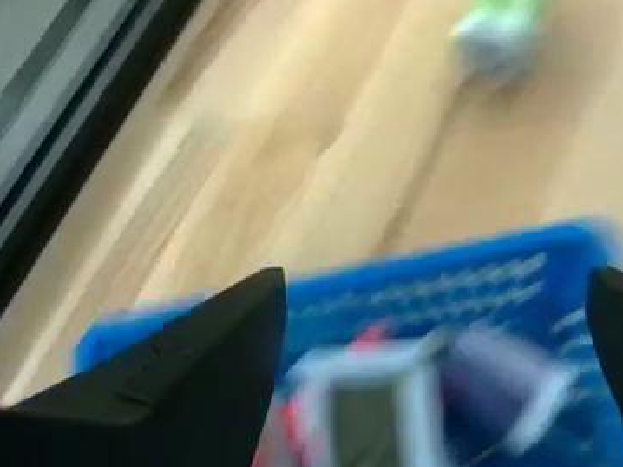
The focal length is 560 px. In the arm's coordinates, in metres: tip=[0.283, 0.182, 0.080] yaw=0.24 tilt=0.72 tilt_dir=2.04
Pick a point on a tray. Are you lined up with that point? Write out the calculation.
Tray: at (526, 280)
Spot straight below the gripper: (468, 327)
Gap right in the picture ≈ 0.018 m
Gap up in the picture ≈ 0.012 m
Picture right, in the arm's axes = (cos(yaw), sin(yaw)) = (cos(0.24), sin(0.24)) = (0.971, 0.238)
Picture up, in the arm's axes = (-sin(yaw), cos(yaw)) = (-0.238, 0.971)
Move = gap right × picture right + gap up × picture up = 0.018 × (0.971, 0.238) + 0.012 × (-0.238, 0.971) = (0.015, 0.016) m
Goal = tip + move = (0.283, 0.182) + (0.015, 0.016) = (0.298, 0.198) m
Distance to move = √(0.015² + 0.016²) = 0.022 m
Lined up (within 0.02 m)? 0.022 ≥ 0.02, so no
